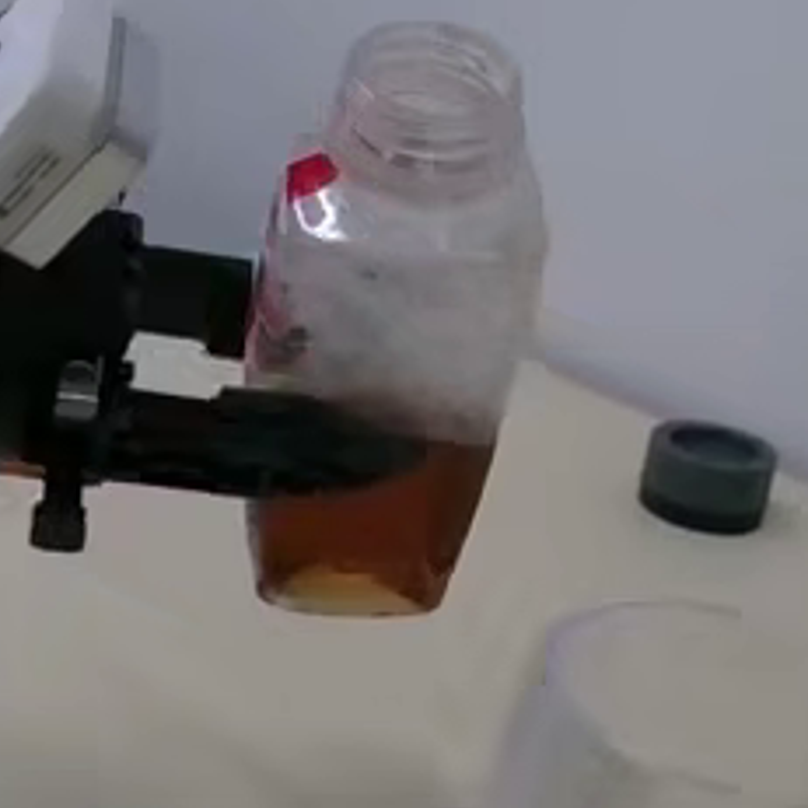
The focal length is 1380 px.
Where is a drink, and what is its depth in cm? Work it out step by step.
Position in the image: (372, 550)
Edges: (250, 528), (466, 528)
Size in pixels = 466 − 250 = 216 px
Actual size ≈ 5.2 cm
Depth = focal length × actual size ÷ size in pixels = 1380 × 5.2 ÷ 216 = 33.2 cm
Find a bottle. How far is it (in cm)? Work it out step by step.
Position in the image: (404, 253)
Edges: (257, 298), (526, 343)
Size in pixels = √((526 − 257)² + (343 − 298)²) = 273 px
Actual size ≈ 5.8 cm
Depth = focal length × actual size ÷ size in pixels = 1380 × 5.8 ÷ 273 = 29.3 cm
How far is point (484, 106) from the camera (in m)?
0.268
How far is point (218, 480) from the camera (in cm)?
30.3
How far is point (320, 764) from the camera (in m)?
0.445
